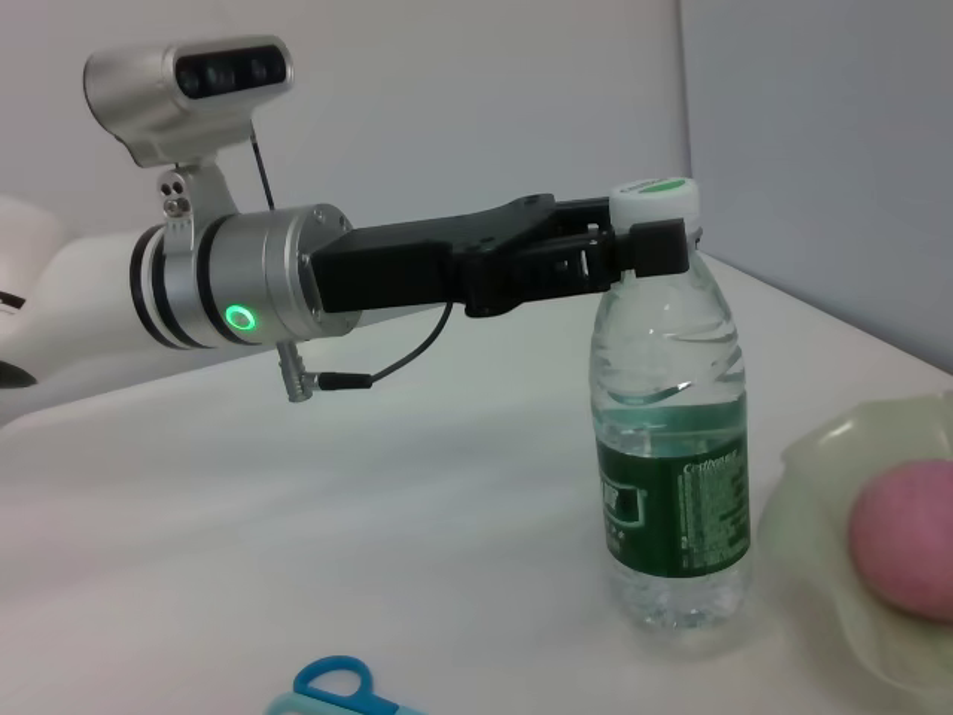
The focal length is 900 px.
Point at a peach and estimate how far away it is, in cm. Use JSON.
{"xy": [904, 536], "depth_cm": 35.5}
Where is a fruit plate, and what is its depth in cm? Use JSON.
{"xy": [834, 493], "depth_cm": 39.9}
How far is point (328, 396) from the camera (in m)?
0.65
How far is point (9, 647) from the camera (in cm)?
44.5
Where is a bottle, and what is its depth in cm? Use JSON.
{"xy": [669, 447], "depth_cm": 33.0}
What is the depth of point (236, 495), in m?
0.54
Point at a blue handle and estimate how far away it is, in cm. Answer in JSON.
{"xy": [335, 688], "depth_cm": 38.7}
